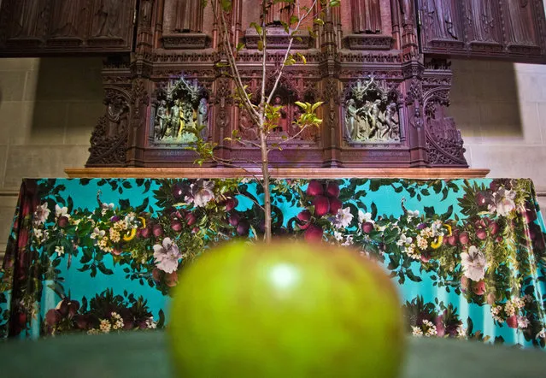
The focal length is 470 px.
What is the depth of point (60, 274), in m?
1.540
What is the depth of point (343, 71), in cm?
302.5
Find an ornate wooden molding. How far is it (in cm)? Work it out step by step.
Location: (277, 174)
Edges: (65, 170), (489, 170)
Apparent size = 489 − 65 = 424 px
True size ≈ 223.4 cm
Depth = focal length × true size / apparent size = 470 × 223.4 / 424 = 247.6 cm
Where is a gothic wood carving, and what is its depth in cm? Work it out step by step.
Location: (111, 132)
Edges: (103, 166), (120, 91)
Apparent size = √((120 − 103)² + (166 − 91)²) = 77 px
True size ≈ 48.7 cm
Depth = focal length × true size / apparent size = 470 × 48.7 / 77 = 297.3 cm
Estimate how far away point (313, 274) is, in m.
0.881
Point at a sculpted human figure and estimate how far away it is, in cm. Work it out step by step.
Location: (351, 120)
Edges: (350, 98), (353, 139)
Apparent size = √((353 − 350)² + (139 − 98)²) = 41 px
True size ≈ 26.9 cm
Depth = focal length × true size / apparent size = 470 × 26.9 / 41 = 308.4 cm
